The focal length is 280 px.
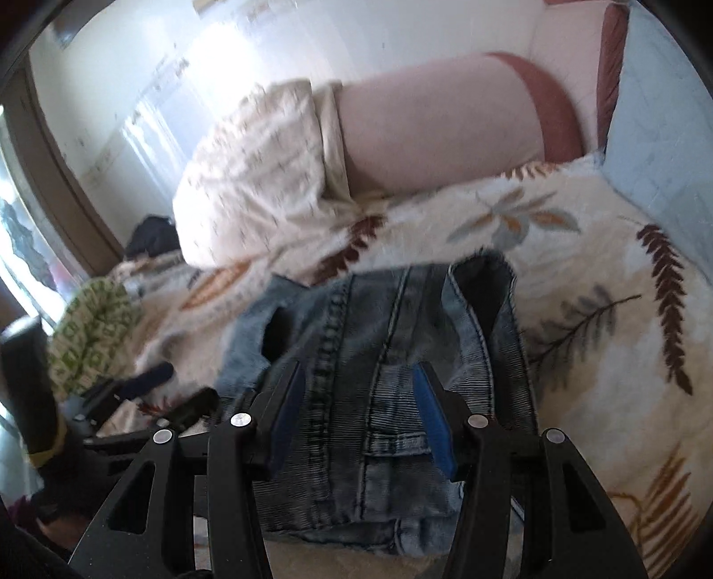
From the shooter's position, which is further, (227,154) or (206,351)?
(227,154)

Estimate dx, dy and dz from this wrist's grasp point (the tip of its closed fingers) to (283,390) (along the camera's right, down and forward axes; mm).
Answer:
(-27, -3, -36)

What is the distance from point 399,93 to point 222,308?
17.90 inches

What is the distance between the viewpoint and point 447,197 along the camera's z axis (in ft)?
1.218

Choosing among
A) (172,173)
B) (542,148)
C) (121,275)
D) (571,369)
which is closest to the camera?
(571,369)

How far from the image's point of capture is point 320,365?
0.549 ft

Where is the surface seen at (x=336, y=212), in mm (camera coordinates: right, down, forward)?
(-26, -121, 374)

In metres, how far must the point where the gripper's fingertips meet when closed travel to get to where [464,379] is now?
0.057

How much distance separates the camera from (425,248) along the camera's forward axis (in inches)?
11.91

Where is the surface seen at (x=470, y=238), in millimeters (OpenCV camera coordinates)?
(130, -67, 286)

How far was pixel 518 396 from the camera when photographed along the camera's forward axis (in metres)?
0.118

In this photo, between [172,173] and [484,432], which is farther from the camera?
[172,173]

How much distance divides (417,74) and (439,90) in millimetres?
64

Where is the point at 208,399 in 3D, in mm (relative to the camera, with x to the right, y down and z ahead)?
(-96, 67, 153)

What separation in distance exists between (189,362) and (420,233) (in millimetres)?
354

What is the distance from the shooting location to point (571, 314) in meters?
0.174

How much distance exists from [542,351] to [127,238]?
5.069 ft

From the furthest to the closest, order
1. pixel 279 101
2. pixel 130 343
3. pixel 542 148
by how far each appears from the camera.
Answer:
pixel 130 343, pixel 279 101, pixel 542 148

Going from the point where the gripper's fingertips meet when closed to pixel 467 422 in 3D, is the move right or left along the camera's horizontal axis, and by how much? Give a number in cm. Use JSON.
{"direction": "right", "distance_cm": 3.3}

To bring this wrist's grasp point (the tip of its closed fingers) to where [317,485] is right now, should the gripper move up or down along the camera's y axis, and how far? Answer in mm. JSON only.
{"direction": "down", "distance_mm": 61}

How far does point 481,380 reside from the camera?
4.94 inches

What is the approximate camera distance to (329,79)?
21.11 inches

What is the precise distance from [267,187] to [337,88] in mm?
274

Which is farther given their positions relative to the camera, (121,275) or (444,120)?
(121,275)

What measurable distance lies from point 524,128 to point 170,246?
31.24 inches

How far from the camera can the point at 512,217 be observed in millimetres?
284

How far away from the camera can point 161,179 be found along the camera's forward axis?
0.788 metres
